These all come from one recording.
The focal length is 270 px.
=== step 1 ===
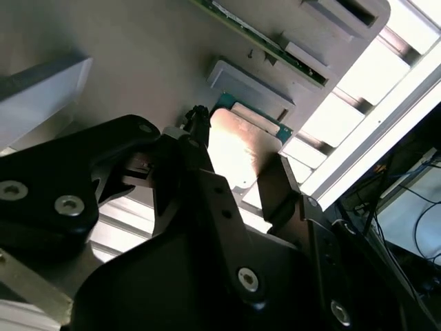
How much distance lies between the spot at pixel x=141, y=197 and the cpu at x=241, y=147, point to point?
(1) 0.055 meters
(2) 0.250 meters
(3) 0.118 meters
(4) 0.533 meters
(3) 0.118 meters
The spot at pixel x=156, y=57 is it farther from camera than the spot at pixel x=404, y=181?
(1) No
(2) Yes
(1) No
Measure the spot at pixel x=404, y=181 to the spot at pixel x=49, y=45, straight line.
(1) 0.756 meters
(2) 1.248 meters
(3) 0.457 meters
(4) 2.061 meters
(2) 1.248 meters
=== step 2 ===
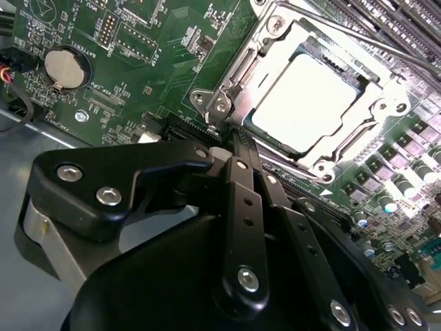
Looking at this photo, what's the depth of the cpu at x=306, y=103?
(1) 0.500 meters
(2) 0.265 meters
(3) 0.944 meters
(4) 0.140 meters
(4) 0.140 meters
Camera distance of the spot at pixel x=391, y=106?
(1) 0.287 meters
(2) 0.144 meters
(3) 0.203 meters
(2) 0.144 meters
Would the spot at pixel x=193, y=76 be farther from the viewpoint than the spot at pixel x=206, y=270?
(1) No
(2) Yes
(2) Yes
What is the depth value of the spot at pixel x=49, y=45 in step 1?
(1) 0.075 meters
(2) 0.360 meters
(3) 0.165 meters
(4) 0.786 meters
(3) 0.165 meters
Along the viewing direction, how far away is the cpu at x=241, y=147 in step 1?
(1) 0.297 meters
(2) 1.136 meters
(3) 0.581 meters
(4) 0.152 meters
(4) 0.152 meters
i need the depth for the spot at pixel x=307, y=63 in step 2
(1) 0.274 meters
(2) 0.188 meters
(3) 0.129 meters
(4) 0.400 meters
(3) 0.129 meters
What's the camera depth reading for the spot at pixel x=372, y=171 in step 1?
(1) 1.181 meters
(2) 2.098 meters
(1) 1.181 meters
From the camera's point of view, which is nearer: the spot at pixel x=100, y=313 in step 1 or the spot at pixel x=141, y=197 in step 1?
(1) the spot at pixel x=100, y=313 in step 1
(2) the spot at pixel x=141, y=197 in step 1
(1) the spot at pixel x=100, y=313 in step 1
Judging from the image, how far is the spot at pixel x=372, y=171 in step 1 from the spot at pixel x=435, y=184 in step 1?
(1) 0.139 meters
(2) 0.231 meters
(2) 0.231 meters
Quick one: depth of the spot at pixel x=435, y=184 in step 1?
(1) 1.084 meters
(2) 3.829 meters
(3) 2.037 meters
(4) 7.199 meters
(1) 1.084 meters
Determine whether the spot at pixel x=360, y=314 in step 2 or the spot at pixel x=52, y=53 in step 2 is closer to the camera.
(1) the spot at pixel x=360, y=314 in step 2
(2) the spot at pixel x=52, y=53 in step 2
(1) the spot at pixel x=360, y=314 in step 2
